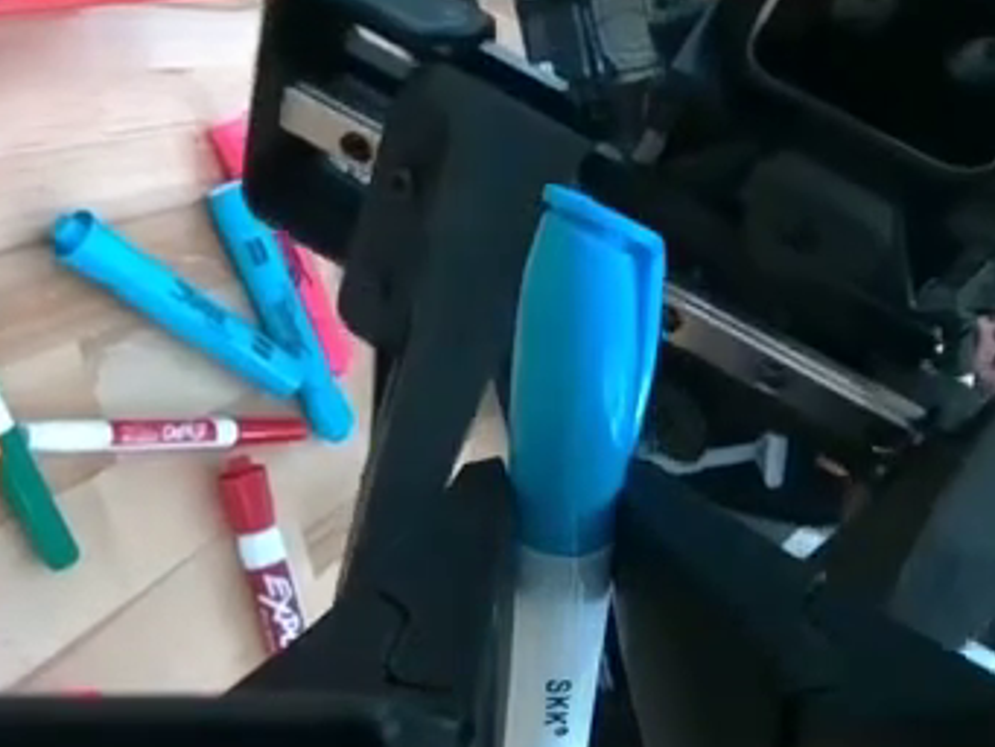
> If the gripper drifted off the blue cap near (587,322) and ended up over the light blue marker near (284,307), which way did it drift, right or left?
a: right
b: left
b: left
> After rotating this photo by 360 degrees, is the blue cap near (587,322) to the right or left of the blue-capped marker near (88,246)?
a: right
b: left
a: right
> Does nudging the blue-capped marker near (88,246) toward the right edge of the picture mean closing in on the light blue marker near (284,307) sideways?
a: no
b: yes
b: yes
